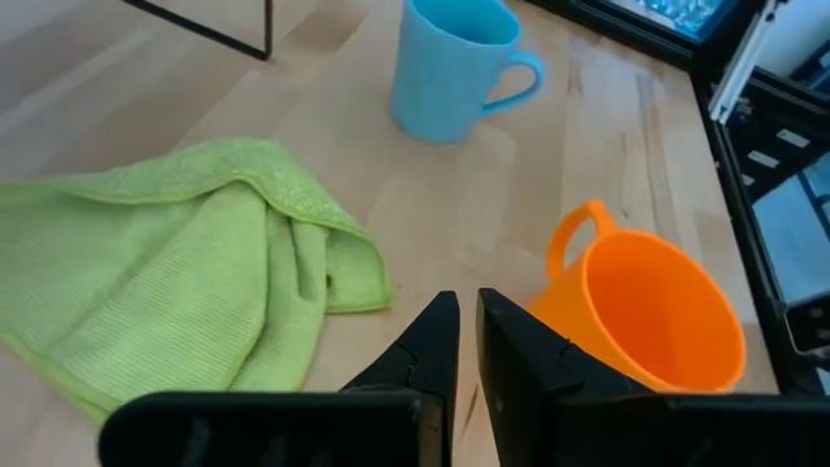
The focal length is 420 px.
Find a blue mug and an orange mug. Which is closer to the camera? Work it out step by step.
Blue mug: pixel (442, 109), depth ≈ 32.6 cm
Orange mug: pixel (632, 302), depth ≈ 24.3 cm
Comparison: 24.3 < 32.6
Closer: orange mug
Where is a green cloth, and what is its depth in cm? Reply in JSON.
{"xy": [183, 257], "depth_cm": 21.4}
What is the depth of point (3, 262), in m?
0.204
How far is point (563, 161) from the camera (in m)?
0.395
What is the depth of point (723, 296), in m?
0.211
